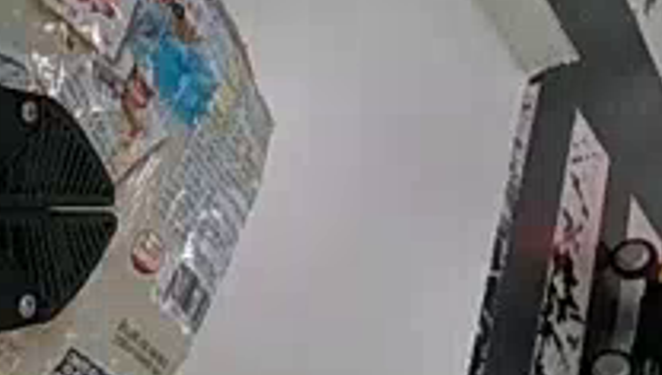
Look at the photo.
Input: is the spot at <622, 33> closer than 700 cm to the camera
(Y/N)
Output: Y
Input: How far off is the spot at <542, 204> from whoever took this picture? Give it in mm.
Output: Estimated at 2437 mm.
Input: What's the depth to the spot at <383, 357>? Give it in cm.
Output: I'd say 43.5 cm.
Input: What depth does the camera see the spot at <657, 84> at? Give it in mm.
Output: About 3624 mm from the camera.
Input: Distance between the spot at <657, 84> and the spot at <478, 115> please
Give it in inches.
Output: About 137.7 in, straight-line.
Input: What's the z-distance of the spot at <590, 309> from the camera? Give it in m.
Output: Approximately 2.745 m.
